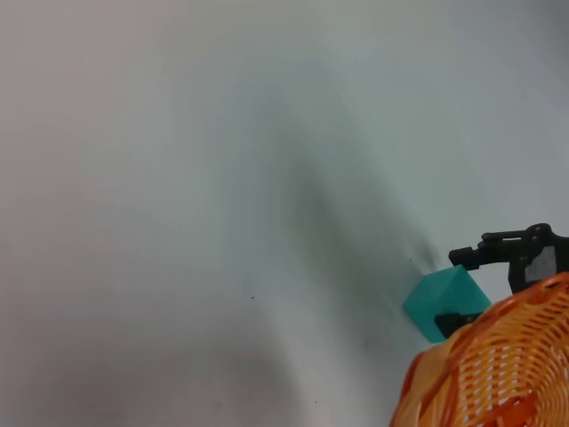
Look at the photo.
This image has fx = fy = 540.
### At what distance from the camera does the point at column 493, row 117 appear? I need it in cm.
It's roughly 43.4 cm from the lens.

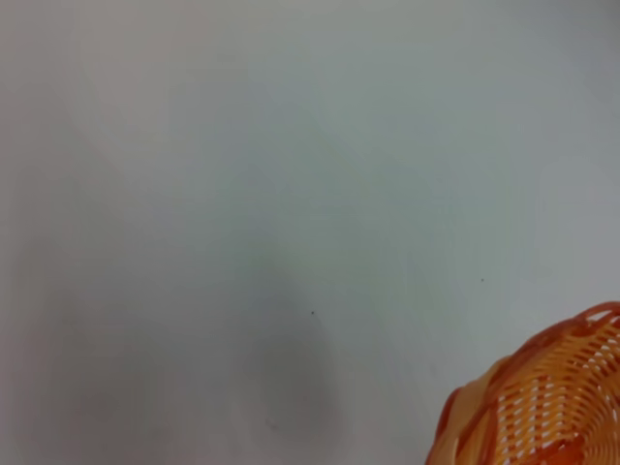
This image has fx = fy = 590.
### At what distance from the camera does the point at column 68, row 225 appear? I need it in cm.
It's roughly 28.4 cm from the lens.

